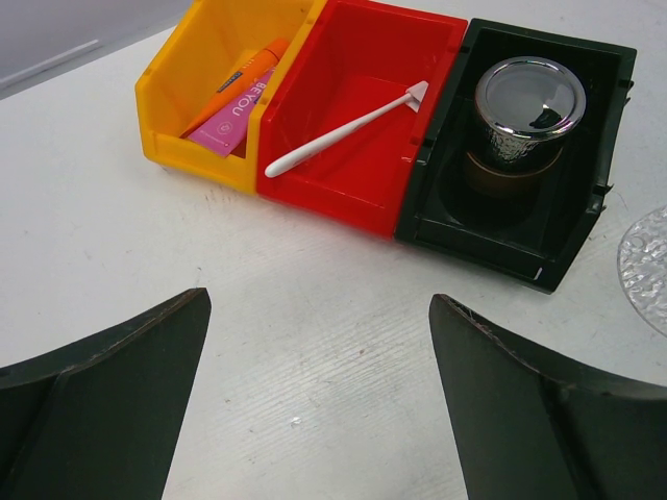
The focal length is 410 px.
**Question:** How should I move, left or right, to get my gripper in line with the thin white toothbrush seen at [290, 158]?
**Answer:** left

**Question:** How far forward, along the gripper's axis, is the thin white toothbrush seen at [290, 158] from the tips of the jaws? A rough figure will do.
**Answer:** 18 centimetres

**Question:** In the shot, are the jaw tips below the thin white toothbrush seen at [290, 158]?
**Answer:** yes

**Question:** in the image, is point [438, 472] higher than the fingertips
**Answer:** no

